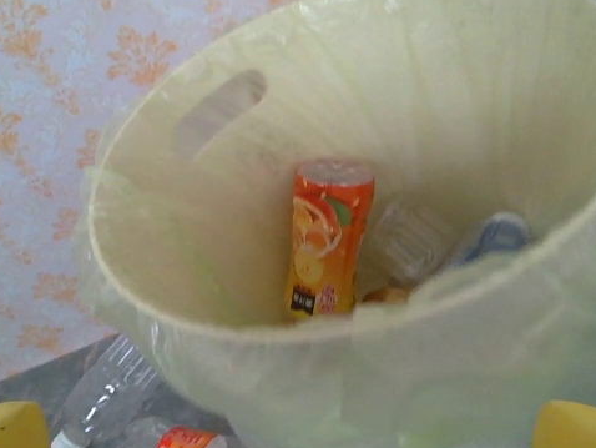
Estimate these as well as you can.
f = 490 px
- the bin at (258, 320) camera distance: 15 inches.
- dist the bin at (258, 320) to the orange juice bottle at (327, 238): 3 inches.
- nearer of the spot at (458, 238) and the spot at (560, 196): The spot at (560, 196).
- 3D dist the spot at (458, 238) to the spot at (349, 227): 4 inches.
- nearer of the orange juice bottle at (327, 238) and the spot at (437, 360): The spot at (437, 360).
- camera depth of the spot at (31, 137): 16 inches.
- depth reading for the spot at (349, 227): 15 inches.
